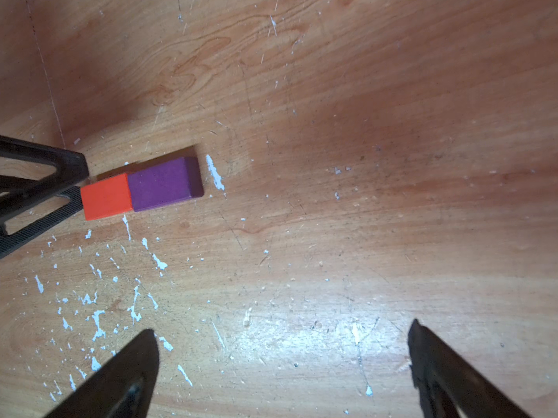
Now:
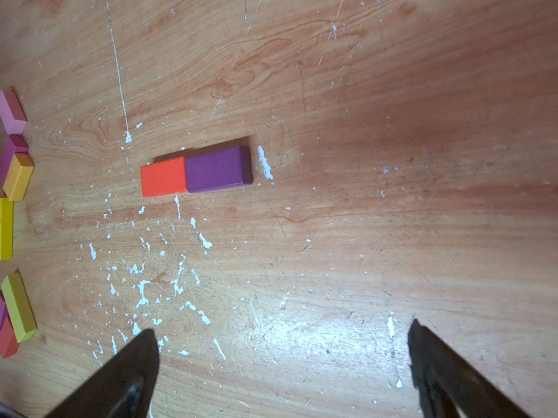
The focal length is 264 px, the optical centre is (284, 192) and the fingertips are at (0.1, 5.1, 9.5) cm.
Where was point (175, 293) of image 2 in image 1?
[133, 321]
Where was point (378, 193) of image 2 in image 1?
[332, 195]
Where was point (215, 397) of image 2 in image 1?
out of view
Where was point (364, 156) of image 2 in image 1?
[315, 157]
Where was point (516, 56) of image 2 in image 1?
[455, 44]
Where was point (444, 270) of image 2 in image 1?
[402, 270]
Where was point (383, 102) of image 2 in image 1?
[329, 99]
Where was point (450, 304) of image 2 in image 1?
[411, 304]
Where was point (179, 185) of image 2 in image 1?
[124, 203]
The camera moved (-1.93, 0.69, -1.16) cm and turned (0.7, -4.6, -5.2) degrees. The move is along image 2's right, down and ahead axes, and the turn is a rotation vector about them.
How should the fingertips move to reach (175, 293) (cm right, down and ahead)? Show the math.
Match in image 1: (133, 321)
Lens distortion: small
Without the rotation = (133, 321) rotated by (-0.7, 4.6, 5.2) degrees = (149, 307)
Shift in x = 149 - 175 = -26 px
Pixels from centre = 149 - 284 = -135 px
Depth = (focal length · move right - pixels from centre · move ahead) / shift = (264 · (-1.93) - (-135) · (-1.16)) / (-26) = (-509.52 - 156.6) / (-26) = -666.12 / (-26) = 25.6 cm
Right of the camera ≈ -10.6 cm
Down from the camera ≈ 9.2 cm
Offset = (right, down, depth) - fingertips = (-10.6, 9.2, 25.6) - (0.1, 5.1, 9.5) = (-10.7, 4.1, 16.1) cm
Between the fingers? no
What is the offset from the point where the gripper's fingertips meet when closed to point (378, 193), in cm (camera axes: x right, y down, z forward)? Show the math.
Match in image 1: (332, 195)
Lens distortion: small
Without the rotation = (332, 195) rotated by (-0.7, 4.6, 5.2) degrees = (354, 204)
Shift in x = 354 - 378 = -24 px
Pixels from centre = 354 - 284 = 70 px
Depth = (focal length · move right - pixels from centre · move ahead) / shift = (264 · (-1.93) - 70 · (-1.16)) / (-24) = (-509.52 - (-81.2)) / (-24) = -428.32 / (-24) = 17.8 cm
Right of the camera = (x - centre x) · depth / focal length = (378 - 284) · 17.8 / 264 = 6.3 cm
Down from the camera = (y - centre y) · depth / focal length = (193 - 192) · 17.8 / 264 = 0.1 cm
Offset = (right, down, depth) - fingertips = (6.3, 0.1, 17.8) - (0.1, 5.1, 9.5) = (6.2, -5.0, 8.3) cm
Between the fingers? no
